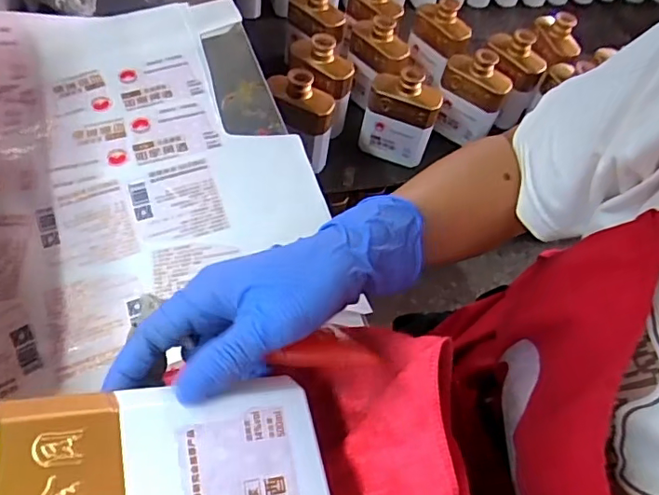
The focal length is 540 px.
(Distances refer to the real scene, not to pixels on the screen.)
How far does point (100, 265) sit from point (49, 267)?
37mm

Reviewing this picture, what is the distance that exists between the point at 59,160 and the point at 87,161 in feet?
0.076

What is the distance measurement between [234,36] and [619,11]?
121.4cm

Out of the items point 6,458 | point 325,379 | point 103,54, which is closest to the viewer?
point 6,458

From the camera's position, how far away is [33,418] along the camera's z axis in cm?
19.9

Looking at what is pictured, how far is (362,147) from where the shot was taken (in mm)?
938

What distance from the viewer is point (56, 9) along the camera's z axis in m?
0.543

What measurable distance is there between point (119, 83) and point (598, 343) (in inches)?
17.71

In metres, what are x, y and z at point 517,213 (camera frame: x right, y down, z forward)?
(0.128, -0.023, 0.370)

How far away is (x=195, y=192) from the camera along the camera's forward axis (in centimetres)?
44.3

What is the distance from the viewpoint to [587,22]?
1.356m

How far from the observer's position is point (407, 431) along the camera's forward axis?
0.929ft

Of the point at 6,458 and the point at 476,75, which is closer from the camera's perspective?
the point at 6,458

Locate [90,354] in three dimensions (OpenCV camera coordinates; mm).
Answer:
(-161, 72, 363)

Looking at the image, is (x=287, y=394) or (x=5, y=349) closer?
(x=287, y=394)

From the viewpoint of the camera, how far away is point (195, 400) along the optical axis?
23.2cm

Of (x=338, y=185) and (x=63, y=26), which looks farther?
(x=338, y=185)

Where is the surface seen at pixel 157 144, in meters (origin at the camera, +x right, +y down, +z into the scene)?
(-0.148, -0.088, 0.465)

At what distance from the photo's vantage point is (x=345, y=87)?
0.867 m

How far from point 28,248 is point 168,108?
0.566 ft

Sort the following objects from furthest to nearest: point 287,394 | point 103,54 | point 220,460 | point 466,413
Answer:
point 103,54, point 466,413, point 287,394, point 220,460

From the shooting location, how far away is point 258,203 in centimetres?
44.6

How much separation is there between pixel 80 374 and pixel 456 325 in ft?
1.156
